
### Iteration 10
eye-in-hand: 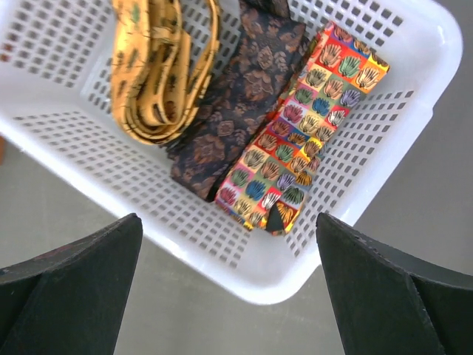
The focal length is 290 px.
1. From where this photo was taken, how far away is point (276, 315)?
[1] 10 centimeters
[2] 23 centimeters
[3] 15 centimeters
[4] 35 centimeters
[4]
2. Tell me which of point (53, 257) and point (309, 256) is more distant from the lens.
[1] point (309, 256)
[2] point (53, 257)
[1]
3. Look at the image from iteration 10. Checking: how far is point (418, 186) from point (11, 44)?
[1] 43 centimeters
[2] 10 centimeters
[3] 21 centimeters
[1]
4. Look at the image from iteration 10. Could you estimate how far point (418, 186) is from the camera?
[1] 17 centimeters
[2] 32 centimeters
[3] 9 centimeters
[2]

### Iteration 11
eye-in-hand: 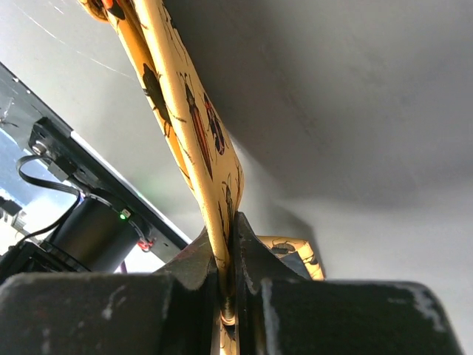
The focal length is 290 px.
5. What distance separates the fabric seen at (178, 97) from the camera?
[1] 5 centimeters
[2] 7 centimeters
[2]
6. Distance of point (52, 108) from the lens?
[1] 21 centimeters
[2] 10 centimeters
[1]
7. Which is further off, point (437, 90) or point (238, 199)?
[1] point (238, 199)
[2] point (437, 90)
[1]

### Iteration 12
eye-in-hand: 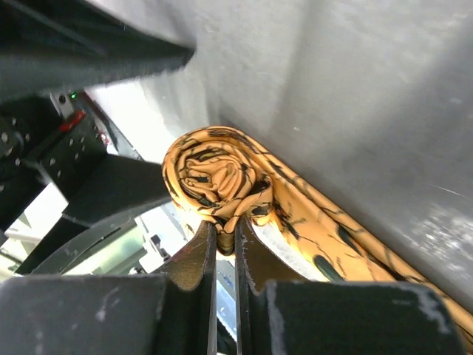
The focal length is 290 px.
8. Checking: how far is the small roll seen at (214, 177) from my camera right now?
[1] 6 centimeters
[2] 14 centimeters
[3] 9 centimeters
[2]
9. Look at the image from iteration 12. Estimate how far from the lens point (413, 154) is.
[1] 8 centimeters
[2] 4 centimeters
[1]
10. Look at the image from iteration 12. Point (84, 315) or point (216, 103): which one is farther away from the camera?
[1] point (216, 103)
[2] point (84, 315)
[1]
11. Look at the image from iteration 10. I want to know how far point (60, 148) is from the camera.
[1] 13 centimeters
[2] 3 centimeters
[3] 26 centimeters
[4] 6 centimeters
[3]
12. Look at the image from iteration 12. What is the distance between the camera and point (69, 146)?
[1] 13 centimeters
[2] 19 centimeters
[2]
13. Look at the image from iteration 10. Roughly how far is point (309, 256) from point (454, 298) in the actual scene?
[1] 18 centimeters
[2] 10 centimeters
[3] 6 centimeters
[1]
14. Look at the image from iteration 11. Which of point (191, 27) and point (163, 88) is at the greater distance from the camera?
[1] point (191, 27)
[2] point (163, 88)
[1]
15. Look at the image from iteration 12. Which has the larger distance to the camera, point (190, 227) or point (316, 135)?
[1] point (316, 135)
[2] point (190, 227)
[2]
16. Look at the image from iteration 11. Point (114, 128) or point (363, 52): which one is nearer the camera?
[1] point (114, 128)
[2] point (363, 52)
[2]
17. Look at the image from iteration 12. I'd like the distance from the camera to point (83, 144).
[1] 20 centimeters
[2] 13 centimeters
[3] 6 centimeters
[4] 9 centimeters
[1]
